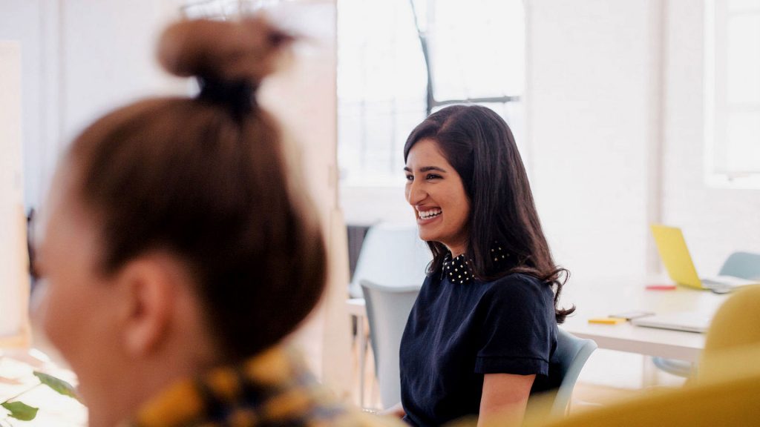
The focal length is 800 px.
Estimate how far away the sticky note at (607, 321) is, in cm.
252.5
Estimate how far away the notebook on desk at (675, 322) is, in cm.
246.3
